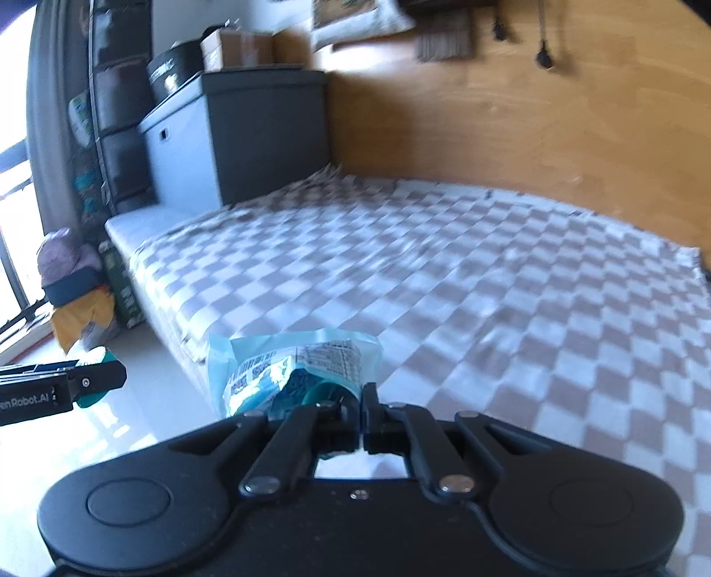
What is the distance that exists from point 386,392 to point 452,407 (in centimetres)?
5.2

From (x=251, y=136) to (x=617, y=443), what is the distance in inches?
33.27

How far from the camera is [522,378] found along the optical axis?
246 mm

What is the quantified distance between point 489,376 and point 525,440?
0.195 m

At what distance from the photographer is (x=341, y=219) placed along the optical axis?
617 millimetres

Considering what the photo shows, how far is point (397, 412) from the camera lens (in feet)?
0.316

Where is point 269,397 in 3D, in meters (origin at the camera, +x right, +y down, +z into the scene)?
(-0.035, 0.033, 0.117)

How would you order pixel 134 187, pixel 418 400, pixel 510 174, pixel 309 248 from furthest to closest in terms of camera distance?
pixel 134 187 → pixel 510 174 → pixel 309 248 → pixel 418 400

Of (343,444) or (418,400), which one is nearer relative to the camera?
(343,444)

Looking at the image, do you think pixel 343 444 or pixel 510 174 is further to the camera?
pixel 510 174

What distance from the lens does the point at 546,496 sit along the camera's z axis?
47 mm

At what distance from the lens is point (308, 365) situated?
117 mm

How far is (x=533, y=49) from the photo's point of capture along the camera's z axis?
0.418m

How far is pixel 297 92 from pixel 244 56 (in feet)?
0.992

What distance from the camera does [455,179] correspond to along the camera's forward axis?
2.257ft

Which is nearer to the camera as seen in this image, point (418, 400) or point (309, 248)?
point (418, 400)

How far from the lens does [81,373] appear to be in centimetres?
14.4

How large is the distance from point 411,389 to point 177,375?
1092mm

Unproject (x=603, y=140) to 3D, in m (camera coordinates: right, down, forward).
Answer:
(0.442, -0.307, 0.428)

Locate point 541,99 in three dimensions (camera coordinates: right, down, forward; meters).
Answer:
(0.340, -0.398, 0.469)

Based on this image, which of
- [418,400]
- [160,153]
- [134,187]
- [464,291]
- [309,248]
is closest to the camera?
[418,400]

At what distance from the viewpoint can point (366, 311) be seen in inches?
13.61

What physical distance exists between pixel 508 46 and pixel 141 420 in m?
1.419
